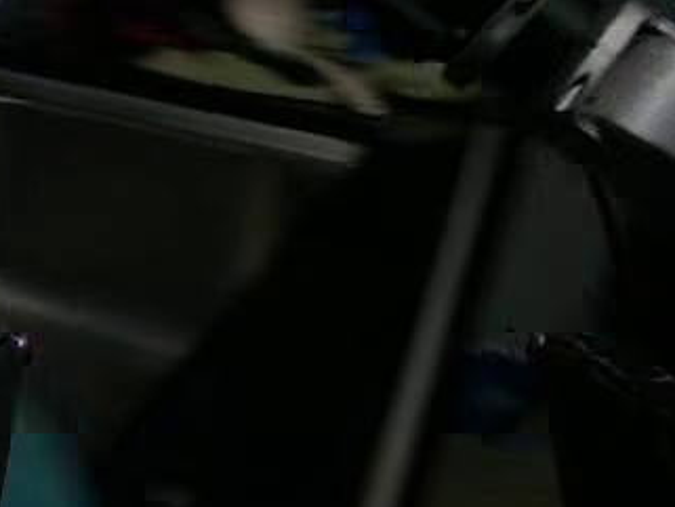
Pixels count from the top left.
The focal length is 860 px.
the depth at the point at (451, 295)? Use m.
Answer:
0.365 meters
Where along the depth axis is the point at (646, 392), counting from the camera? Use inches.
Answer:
3.6 inches
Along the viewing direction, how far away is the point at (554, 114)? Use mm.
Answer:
301 millimeters
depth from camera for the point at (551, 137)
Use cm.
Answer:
31.5 centimeters
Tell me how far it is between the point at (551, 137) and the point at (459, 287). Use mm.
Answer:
86 millimeters
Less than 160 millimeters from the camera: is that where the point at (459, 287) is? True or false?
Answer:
False
